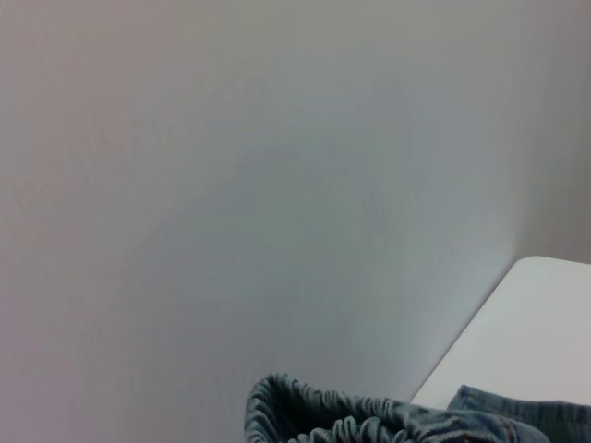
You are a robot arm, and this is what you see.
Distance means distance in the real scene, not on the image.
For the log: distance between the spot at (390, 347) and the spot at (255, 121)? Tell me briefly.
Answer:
Best guess: 30.2 cm.
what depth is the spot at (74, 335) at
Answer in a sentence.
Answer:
It's 28.4 cm away.
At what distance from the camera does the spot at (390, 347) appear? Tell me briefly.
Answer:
54.6 cm.
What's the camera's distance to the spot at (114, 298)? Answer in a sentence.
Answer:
I'd estimate 29.5 cm.
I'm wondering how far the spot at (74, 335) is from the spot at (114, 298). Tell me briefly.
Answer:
Around 2.6 cm.
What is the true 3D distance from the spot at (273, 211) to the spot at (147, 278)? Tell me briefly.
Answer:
10.2 cm or so.
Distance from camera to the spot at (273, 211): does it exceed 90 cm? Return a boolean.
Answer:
false
